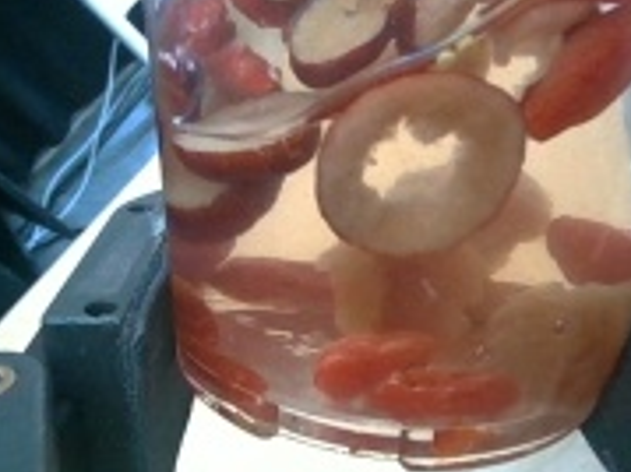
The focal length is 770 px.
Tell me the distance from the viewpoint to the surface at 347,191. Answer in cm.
~7.1 cm
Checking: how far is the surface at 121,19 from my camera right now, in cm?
~182.6 cm
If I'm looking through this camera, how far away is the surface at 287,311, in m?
~0.078 m
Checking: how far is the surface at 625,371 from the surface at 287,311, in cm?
~3.9 cm
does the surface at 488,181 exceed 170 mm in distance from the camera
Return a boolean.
false
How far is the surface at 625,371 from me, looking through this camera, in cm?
~8.6 cm
